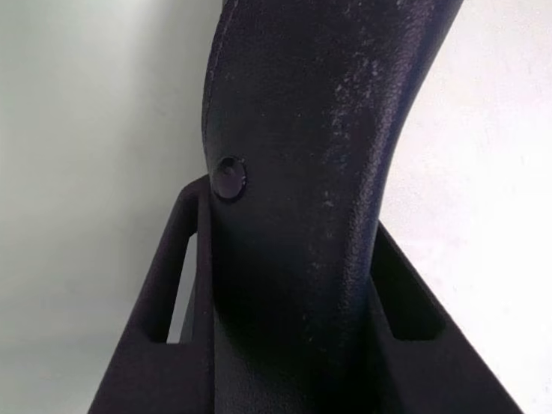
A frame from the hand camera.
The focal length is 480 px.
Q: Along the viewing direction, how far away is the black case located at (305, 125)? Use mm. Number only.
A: 83
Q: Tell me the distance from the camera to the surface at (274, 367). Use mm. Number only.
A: 92
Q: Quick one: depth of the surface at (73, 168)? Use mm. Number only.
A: 158
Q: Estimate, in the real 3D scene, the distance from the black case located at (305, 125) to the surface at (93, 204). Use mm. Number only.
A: 102
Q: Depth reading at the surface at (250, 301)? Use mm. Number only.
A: 94
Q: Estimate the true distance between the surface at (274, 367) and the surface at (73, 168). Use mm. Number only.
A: 104
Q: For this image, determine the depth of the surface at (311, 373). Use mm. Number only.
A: 87
